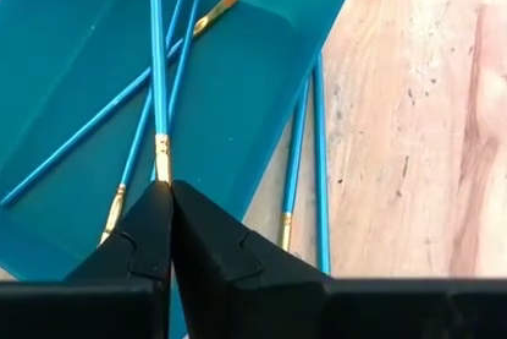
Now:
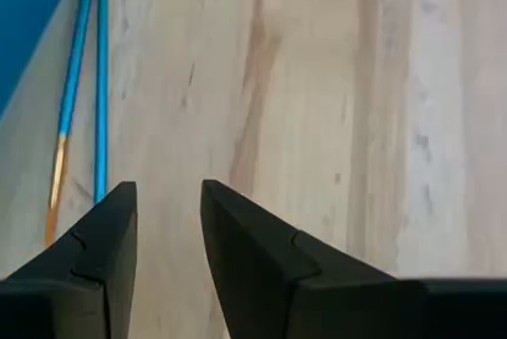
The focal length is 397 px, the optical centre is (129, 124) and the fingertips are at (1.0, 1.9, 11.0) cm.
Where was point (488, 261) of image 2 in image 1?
out of view
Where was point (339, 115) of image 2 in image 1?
out of view
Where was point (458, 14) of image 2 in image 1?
out of view
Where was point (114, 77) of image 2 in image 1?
[331, 162]
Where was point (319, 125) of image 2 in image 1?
out of view
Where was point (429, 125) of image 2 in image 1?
out of view
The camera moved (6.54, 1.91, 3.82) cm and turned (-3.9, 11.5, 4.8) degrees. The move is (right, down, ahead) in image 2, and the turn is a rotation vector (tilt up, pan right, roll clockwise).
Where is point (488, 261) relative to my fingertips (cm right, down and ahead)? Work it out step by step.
In image 1: out of view, so can't triangulate
Depth ≈ 15.2 cm
Right of the camera ≈ 13.9 cm
Down from the camera ≈ 5.3 cm
From the fingertips = (right, down, depth) - fingertips = (13.9, 5.3, 15.2) - (1.0, 1.9, 11.0) = (12.9, 3.4, 4.2) cm
Between the fingers? no
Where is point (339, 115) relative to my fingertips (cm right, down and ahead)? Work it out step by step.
In image 1: out of view, so can't triangulate
Depth ≈ 16.7 cm
Right of the camera = (x - centre x) × depth / focal length = (339 - 129) × 16.7 / 397 = 8.8 cm
Down from the camera = (y - centre y) × depth / focal length = (115 - 124) × 16.7 / 397 = -0.4 cm
From the fingertips = (right, down, depth) - fingertips = (8.8, -0.4, 16.7) - (1.0, 1.9, 11.0) = (7.8, -2.3, 5.7) cm
Between the fingers? no
